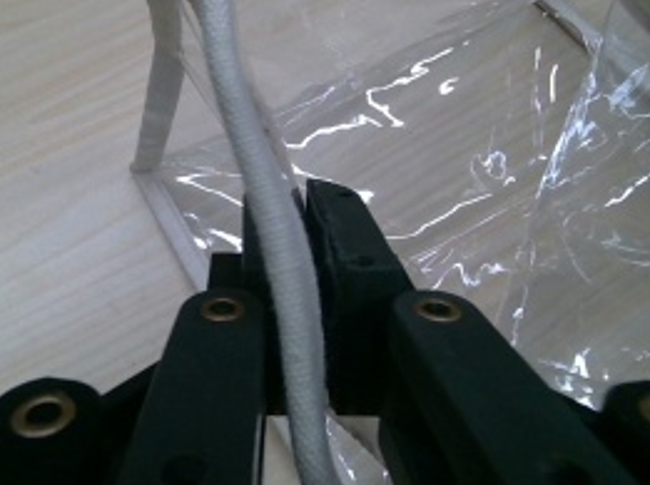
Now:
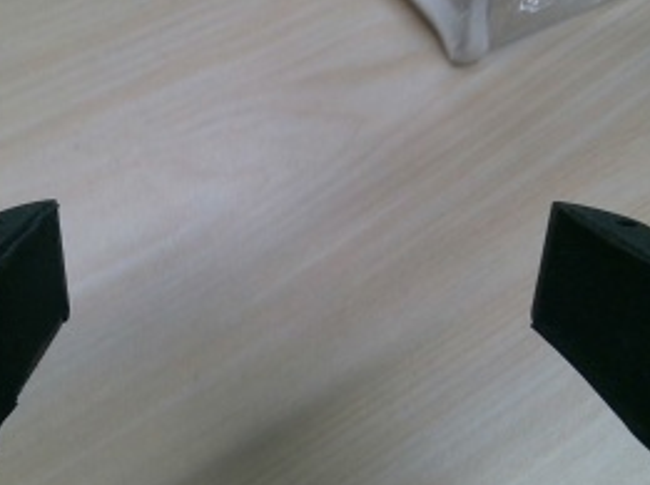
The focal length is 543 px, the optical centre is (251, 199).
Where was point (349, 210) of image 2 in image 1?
out of view
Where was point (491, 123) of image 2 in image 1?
hidden
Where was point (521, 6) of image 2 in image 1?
hidden
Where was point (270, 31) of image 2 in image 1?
hidden
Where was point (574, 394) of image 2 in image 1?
out of view
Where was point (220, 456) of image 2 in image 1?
out of view
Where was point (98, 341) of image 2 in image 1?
out of view
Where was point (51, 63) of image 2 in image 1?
[27, 364]
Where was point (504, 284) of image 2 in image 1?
out of view
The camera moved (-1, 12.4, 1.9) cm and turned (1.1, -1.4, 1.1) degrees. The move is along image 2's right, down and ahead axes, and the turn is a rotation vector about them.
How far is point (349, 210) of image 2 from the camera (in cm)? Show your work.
Same point in image 1: out of view, so can't triangulate
Depth by eye ≈ 17.5 cm
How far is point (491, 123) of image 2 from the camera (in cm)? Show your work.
Same point in image 1: hidden, so can't triangulate
Depth by eye ≈ 18.7 cm
